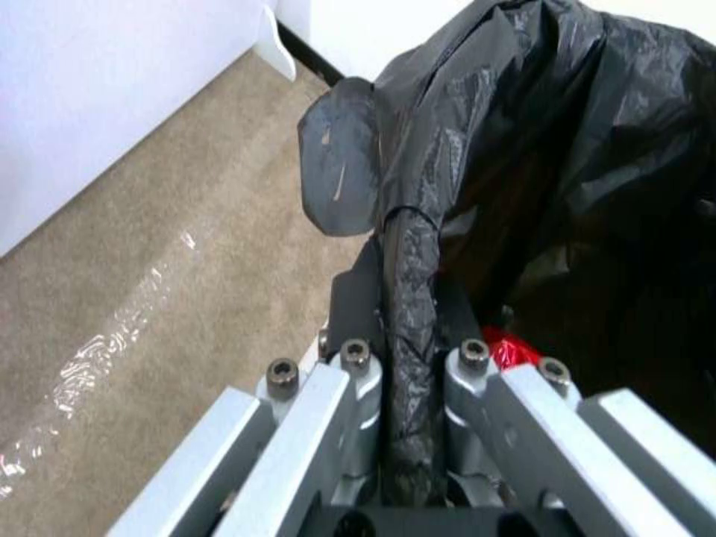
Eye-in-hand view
Which is farther away in this picture, the point at (259,178) or the black bag at (567,148)? Use a full sentence. Answer: Between the point at (259,178) and the black bag at (567,148), the object deeper in the scene is the point at (259,178).
How far back from the point at (504,410) is the point at (57,472) along the optical axis? Use a full sentence. Answer: The difference in camera distance, the point at (57,472) minus the point at (504,410), is 14.3 inches.
What's the distance from my viewpoint to the point at (157,115)? Use a full sentence. Answer: From the viewpoint of this photo, the point at (157,115) is 29.0 inches away.
Tell me the distance between the camera and the point at (25,446). Use a full sentence. Answer: Measured from the camera, the point at (25,446) is 17.4 inches away.
Which has more distance from the camera: the point at (413,345) or the point at (51,133)? Use a full sentence. Answer: As for the point at (51,133) and the point at (413,345), the farther away is the point at (51,133).
